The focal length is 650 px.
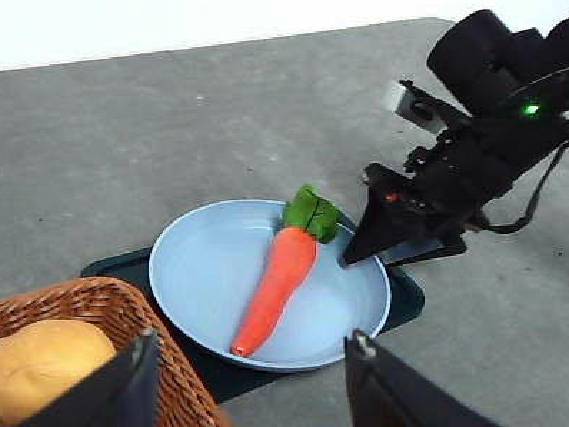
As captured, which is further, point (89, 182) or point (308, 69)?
point (308, 69)

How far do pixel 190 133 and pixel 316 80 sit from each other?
24.5cm

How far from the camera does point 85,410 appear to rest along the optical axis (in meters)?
0.094

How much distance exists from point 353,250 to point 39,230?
11.13 inches

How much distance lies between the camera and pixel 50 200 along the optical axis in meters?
0.609

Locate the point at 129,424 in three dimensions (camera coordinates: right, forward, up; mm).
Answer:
(-25, 105, -35)

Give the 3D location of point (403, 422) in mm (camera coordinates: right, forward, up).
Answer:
(18, 98, -31)

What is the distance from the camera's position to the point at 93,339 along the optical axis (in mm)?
402

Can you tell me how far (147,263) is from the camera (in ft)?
1.842

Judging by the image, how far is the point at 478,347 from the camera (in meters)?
0.557

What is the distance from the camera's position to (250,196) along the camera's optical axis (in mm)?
671

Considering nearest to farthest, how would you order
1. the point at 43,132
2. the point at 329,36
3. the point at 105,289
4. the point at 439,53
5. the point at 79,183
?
the point at 105,289 < the point at 439,53 < the point at 79,183 < the point at 43,132 < the point at 329,36

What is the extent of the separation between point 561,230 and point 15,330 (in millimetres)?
565

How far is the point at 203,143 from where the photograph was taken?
735mm

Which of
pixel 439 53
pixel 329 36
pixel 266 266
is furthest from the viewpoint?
pixel 329 36

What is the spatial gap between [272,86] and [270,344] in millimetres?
455

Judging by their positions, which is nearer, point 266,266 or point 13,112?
point 266,266

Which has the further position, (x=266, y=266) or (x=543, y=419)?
(x=266, y=266)

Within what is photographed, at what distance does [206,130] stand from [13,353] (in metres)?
0.426

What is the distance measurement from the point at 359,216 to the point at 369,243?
0.345 ft

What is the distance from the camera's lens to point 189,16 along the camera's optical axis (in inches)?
35.10

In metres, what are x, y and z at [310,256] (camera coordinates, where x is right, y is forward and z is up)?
(0.024, 0.589, -0.039)

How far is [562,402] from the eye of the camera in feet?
1.727
